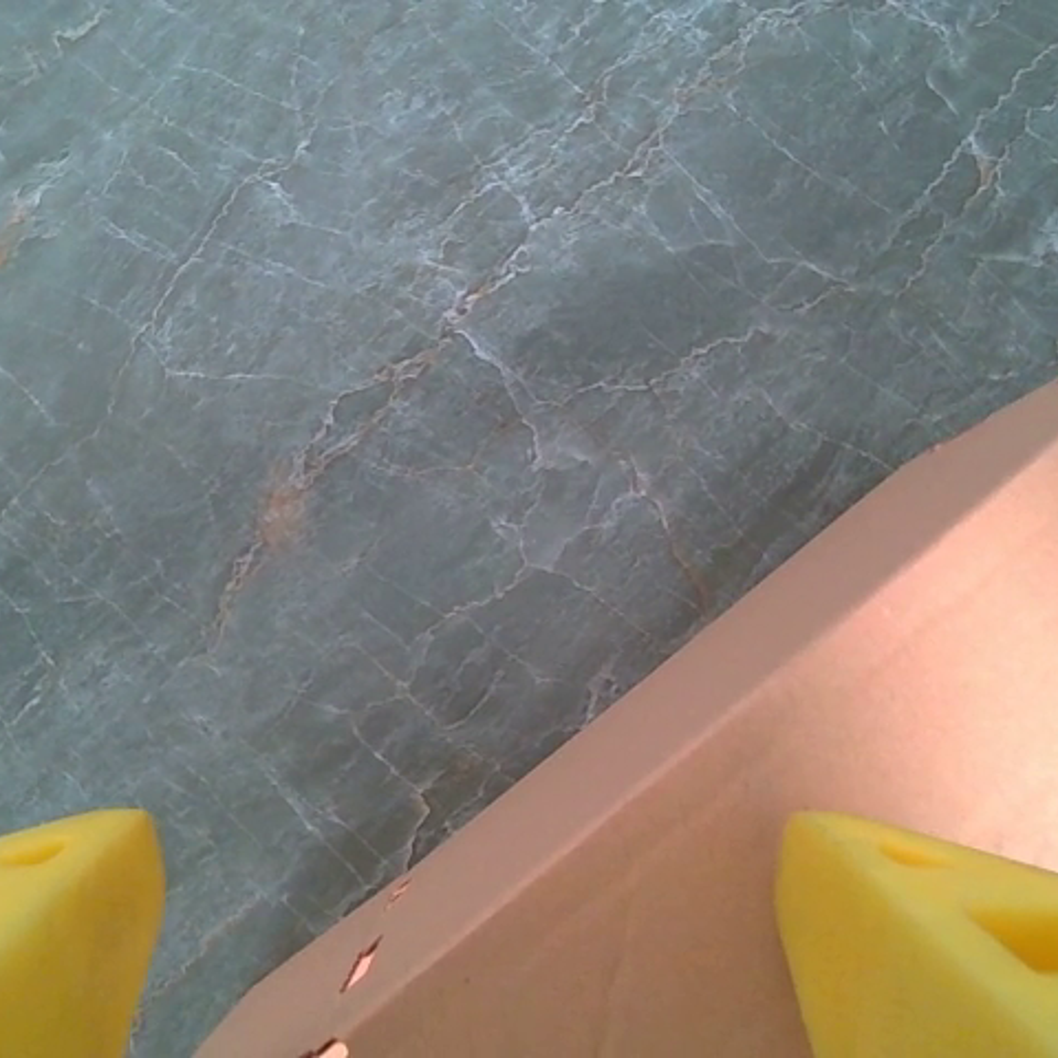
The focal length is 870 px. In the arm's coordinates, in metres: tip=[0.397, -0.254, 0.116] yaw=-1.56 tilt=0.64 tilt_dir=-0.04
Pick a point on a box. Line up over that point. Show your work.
Box: pixel (946, 671)
Going straight down, the gripper lands at: (455, 772)
Error right in the image ≈ 0.054 m
Error up in the image ≈ 0.018 m
Image right, in the arm's axes = (cos(yaw), sin(yaw)) = (cos(-1.56), sin(-1.56)) = (0.011, -1.000)
Image up, in the arm's axes = (-sin(yaw), cos(yaw)) = (1.000, 0.011)
Move = error right · image right + error up · image up = 0.054 · (0.011, -1.000) + 0.018 · (1.000, 0.011) = (0.019, -0.054) m
Target = tip + move = (0.397, -0.254) + (0.019, -0.054) = (0.416, -0.308) m
Distance to move = √(0.019² + (-0.054)²) = 0.057 m
Lined up to begin with (within 0.02 m)? 0.057 ≥ 0.02, so no
